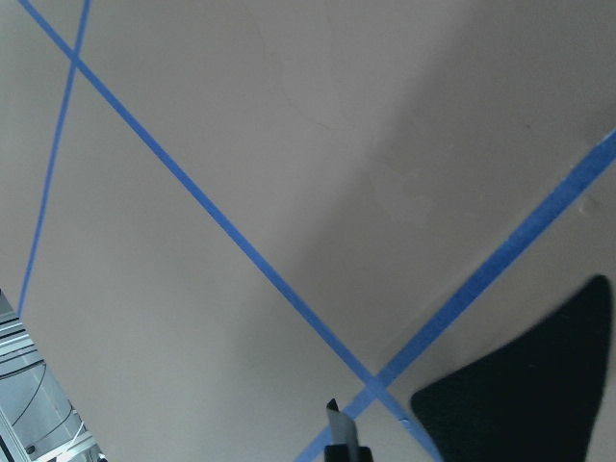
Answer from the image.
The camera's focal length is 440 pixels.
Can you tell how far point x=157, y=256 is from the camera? ~17.1 in
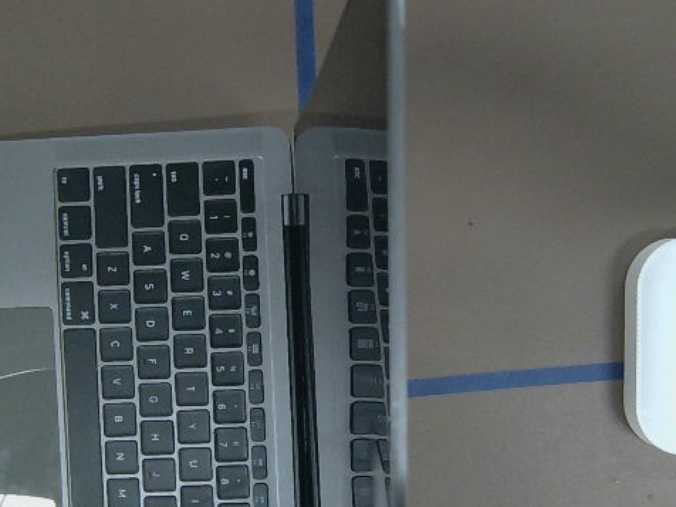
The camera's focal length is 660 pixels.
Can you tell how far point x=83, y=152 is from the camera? ~13.5 in
